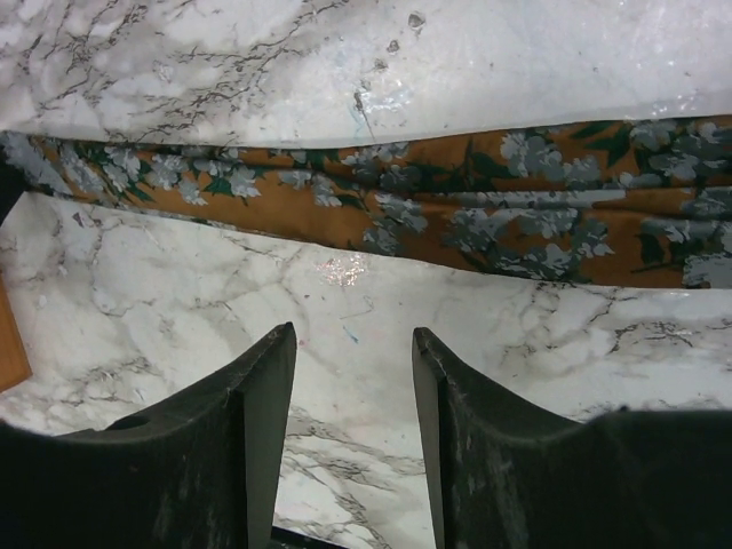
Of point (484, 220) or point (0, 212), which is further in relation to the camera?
point (0, 212)

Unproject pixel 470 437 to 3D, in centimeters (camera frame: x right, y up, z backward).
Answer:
(1.5, -2.3, -6.5)

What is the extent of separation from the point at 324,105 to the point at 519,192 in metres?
0.084

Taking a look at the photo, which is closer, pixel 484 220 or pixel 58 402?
pixel 484 220

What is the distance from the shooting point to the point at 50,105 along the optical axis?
9.42 inches

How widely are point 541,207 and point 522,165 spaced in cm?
1.6

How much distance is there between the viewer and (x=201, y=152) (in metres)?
0.202

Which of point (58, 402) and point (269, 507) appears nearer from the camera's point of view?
point (269, 507)

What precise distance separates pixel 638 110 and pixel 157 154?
191mm

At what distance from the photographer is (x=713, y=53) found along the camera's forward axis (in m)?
0.127

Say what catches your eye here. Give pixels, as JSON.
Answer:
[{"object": "tie", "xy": [435, 206]}]

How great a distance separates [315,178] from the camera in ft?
0.585

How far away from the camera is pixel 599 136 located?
0.459 feet

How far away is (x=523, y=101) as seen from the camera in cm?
15.0

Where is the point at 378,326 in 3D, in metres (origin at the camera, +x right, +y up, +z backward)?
(0.004, -0.022, -0.205)

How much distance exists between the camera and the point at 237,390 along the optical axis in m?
0.092

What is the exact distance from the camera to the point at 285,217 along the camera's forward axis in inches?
7.51

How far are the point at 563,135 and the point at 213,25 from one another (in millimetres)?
147
